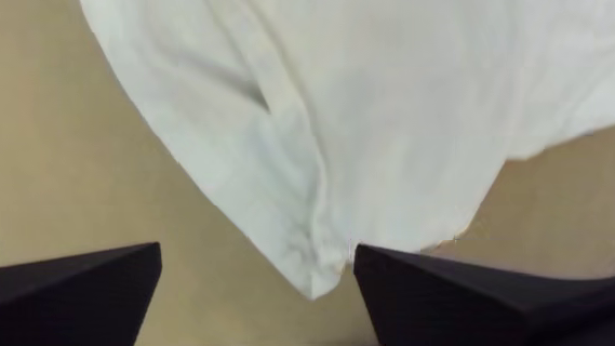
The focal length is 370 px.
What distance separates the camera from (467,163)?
9.03 inches

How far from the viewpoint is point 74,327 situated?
2.28 inches

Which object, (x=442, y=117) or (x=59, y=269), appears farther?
(x=442, y=117)

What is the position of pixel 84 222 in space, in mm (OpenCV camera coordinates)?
(-144, 34, 211)

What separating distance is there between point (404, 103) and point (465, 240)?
11.5 cm

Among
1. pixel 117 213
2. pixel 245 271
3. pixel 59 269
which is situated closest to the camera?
pixel 59 269

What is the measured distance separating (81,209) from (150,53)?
0.366ft

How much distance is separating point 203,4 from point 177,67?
0.037 meters

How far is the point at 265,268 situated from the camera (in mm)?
239

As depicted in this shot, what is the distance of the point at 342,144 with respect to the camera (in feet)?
0.700

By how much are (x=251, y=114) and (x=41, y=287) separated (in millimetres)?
160

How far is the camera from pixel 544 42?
20.6 centimetres

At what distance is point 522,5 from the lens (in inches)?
7.68

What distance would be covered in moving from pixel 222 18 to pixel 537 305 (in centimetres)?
18.4

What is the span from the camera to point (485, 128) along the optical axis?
22.2cm

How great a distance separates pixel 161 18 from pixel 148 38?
0.50 inches

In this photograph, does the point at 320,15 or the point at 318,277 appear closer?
the point at 320,15

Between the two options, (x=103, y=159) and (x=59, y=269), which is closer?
(x=59, y=269)

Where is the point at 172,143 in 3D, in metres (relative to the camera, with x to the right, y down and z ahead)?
(-0.076, -0.017, 0.200)

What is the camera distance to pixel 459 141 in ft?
0.731

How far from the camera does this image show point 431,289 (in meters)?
0.074

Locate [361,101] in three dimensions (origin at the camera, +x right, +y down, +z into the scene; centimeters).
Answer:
(3.1, -4.0, 20.6)

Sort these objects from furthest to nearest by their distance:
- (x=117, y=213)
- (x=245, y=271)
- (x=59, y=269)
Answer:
(x=245, y=271) → (x=117, y=213) → (x=59, y=269)
